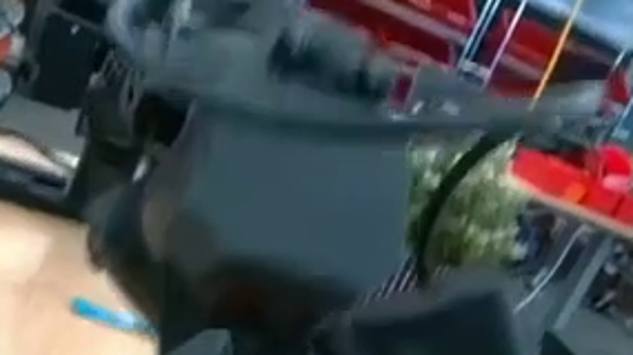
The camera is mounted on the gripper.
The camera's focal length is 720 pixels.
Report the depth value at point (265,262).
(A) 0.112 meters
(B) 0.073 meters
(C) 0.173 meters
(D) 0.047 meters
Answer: (C)
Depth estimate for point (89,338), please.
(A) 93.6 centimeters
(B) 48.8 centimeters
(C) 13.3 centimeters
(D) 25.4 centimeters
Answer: (B)
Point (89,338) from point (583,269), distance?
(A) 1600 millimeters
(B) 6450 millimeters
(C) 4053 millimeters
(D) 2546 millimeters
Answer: (D)
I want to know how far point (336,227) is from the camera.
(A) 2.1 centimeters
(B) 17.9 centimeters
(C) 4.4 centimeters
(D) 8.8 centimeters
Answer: (B)
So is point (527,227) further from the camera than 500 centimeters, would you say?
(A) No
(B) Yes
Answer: (A)
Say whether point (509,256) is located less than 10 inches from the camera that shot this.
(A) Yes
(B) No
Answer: (B)
